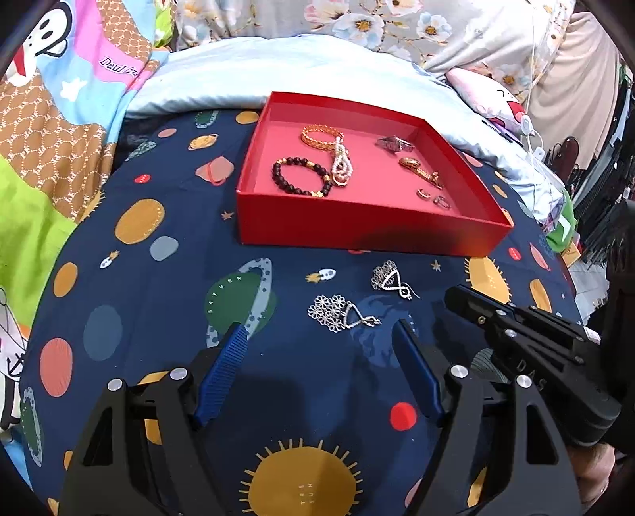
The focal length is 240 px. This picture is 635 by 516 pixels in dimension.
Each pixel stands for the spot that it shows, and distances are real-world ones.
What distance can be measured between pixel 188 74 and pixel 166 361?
1.689 feet

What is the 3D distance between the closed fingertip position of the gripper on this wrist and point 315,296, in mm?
35

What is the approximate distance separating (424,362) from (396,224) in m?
0.111

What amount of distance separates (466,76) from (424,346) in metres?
1.209

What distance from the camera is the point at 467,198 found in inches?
9.51

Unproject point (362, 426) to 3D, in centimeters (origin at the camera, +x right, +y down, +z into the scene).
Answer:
(2.7, 10.0, 11.8)

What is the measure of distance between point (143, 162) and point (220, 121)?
0.433 feet

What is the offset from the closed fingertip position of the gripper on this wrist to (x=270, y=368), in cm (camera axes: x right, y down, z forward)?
(-2.7, 3.0, 0.2)

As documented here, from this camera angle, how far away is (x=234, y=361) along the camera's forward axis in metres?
0.096

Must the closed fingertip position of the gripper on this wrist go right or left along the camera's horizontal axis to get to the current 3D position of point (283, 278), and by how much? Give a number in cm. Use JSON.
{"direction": "left", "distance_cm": 2.4}

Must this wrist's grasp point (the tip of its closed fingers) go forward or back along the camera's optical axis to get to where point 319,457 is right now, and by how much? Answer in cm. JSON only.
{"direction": "back", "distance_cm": 2.7}

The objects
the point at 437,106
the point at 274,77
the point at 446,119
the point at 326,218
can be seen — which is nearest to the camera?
the point at 326,218

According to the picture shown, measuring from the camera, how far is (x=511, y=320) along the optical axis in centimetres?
10.6

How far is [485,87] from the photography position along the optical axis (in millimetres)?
651

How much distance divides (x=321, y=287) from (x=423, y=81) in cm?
103.4

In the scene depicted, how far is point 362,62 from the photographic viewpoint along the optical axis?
67.5 centimetres

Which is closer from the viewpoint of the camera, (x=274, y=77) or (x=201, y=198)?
(x=201, y=198)

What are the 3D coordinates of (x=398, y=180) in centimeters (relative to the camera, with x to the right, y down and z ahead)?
(9.6, -9.3, 27.0)

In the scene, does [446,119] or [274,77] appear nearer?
[274,77]

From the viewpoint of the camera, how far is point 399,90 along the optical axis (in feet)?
1.619

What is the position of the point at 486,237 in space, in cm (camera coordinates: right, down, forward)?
(15.7, -1.9, 18.8)

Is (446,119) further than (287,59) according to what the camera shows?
No

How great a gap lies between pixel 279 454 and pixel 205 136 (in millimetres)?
345

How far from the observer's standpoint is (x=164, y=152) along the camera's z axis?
244 millimetres

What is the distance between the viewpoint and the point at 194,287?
0.152 metres

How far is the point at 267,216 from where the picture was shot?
154mm

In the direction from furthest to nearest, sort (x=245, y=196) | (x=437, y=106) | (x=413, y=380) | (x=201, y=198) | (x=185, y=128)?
(x=437, y=106) → (x=185, y=128) → (x=201, y=198) → (x=245, y=196) → (x=413, y=380)
